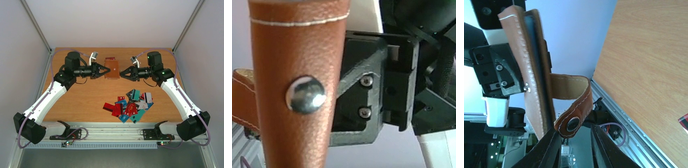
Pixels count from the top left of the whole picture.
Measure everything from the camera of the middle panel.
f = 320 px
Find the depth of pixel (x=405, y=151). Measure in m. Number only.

0.820

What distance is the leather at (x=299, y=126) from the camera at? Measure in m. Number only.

0.056

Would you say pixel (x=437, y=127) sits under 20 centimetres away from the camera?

Nope

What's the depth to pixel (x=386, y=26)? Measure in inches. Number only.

10.8

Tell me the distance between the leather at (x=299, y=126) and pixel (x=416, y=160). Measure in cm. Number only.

81.2

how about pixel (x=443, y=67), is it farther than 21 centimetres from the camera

Yep

